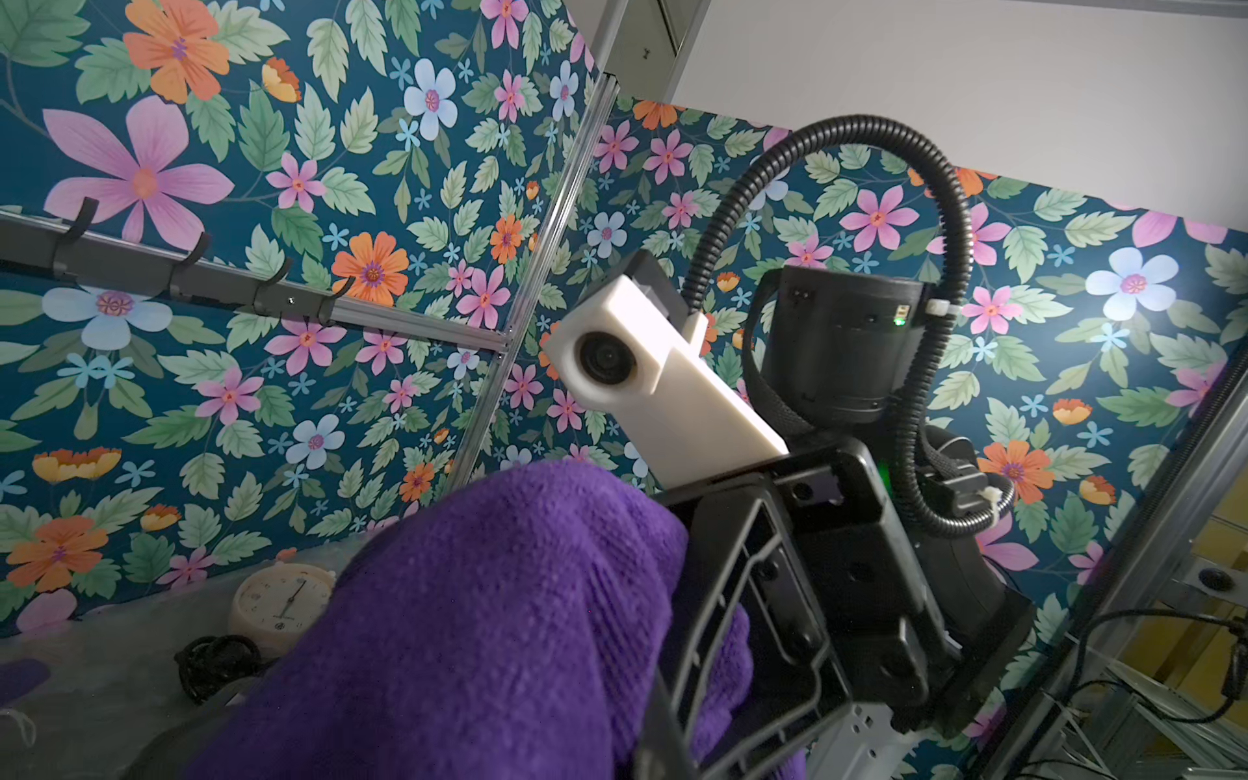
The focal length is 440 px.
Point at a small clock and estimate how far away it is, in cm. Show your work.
Location: (283, 594)
Opposite edges: (252, 640), (305, 564)
Size in the image = √((305 − 252)² + (640 − 564)²) = 93 px
Actual size ≈ 11.9 cm
Distance from the camera = focal length × actual size ÷ size in the image = 440 × 11.9 ÷ 93 = 56.3 cm
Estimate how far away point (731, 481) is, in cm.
13.8
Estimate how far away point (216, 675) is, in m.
0.467
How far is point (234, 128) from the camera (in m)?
0.440
